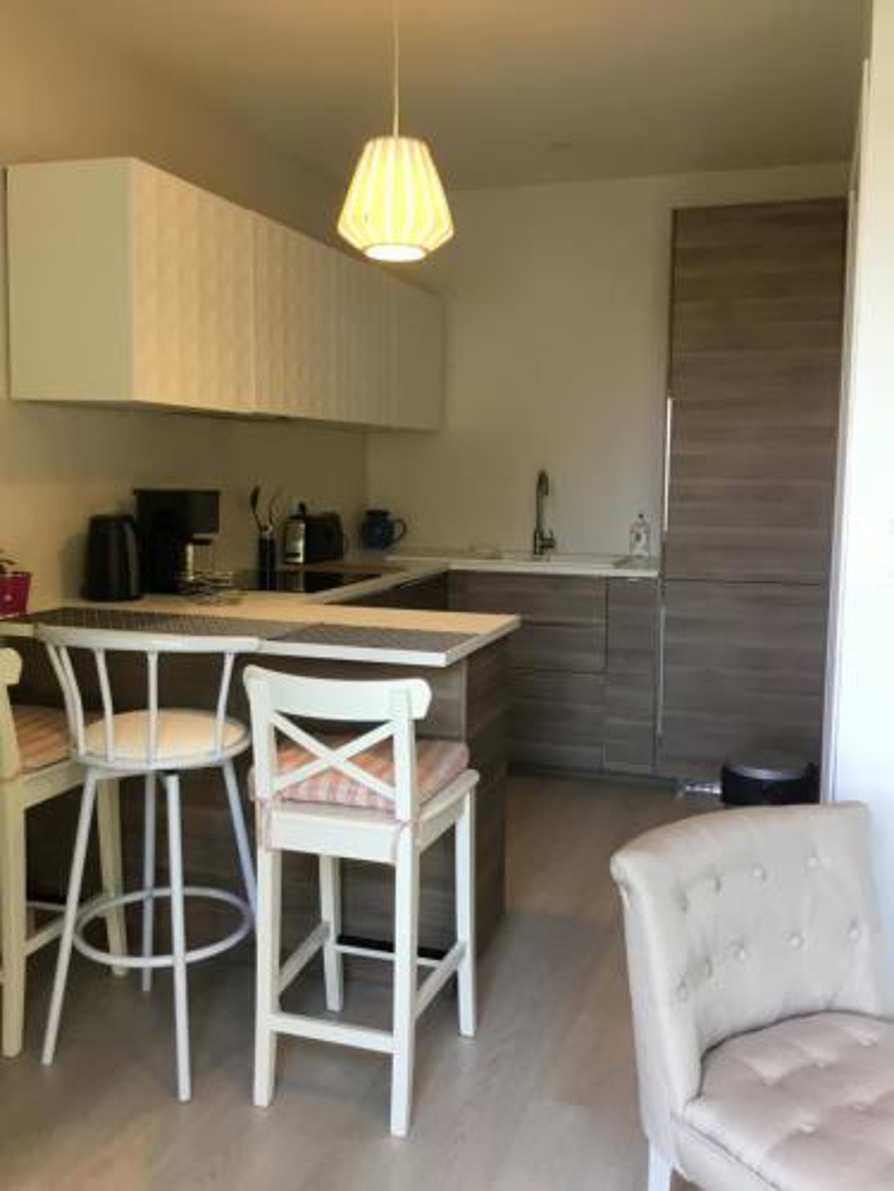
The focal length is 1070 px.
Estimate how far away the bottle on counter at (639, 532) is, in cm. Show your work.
Endpoints: (640, 511), (639, 558)
Real span ≈ 21.2 cm
Span in the image = √((640 - 639)² + (558 - 511)²) = 47 px
Depth = focal length · real span / span in the image = 1070 · 21.2 / 47 = 482.6 cm
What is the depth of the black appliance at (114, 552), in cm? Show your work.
Endpoints: (111, 513), (111, 601)
Real span ≈ 26.6 cm
Span in the image = 601 - 513 = 88 px
Depth = focal length · real span / span in the image = 1070 · 26.6 / 88 = 323.4 cm
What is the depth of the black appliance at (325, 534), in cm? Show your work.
Endpoints: (324, 511), (324, 563)
Real span ≈ 22.1 cm
Span in the image = 563 - 511 = 52 px
Depth = focal length · real span / span in the image = 1070 · 22.1 / 52 = 454.8 cm
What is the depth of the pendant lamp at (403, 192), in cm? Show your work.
Endpoints: (395, 135), (395, 264)
Real span ≈ 29.2 cm
Span in the image = 264 - 135 = 129 px
Depth = focal length · real span / span in the image = 1070 · 29.2 / 129 = 242.2 cm
